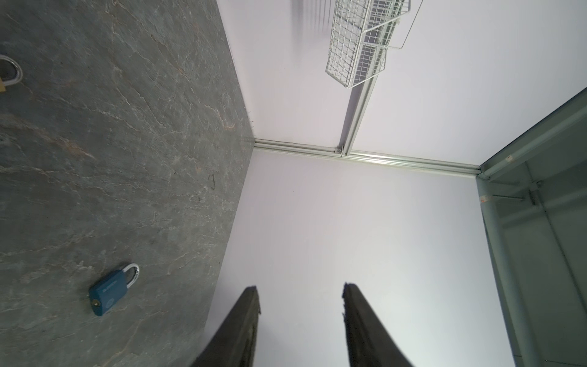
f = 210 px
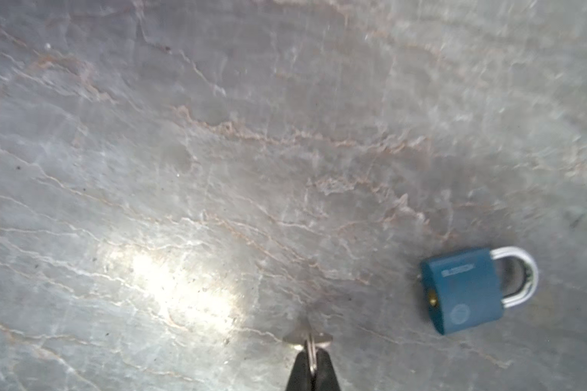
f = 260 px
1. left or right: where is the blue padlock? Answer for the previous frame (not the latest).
left
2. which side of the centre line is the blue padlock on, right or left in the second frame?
right
